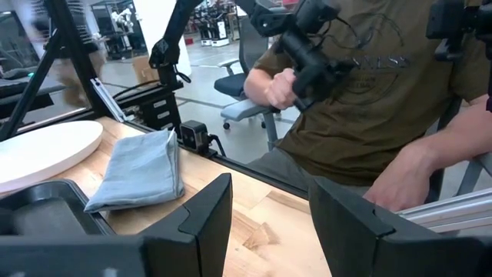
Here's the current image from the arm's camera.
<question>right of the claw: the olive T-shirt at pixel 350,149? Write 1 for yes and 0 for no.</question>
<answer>1</answer>
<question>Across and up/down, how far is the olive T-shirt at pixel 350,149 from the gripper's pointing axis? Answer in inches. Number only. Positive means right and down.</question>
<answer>(7.6, 5.1)</answer>
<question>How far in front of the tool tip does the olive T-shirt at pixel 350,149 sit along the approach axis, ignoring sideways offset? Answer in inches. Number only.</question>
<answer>14.2</answer>
